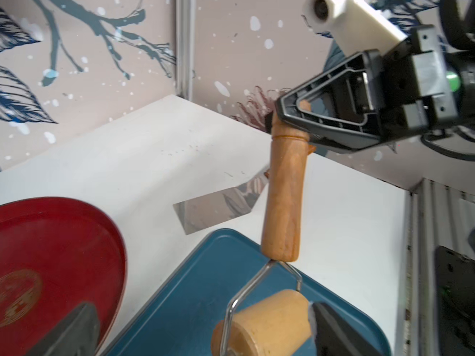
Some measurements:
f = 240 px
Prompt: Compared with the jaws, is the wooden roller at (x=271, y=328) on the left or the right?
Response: right

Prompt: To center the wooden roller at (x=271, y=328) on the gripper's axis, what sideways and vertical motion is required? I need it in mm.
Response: 43 millimetres to the right, then 67 millimetres down

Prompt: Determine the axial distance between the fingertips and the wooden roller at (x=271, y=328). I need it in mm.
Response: 36 millimetres

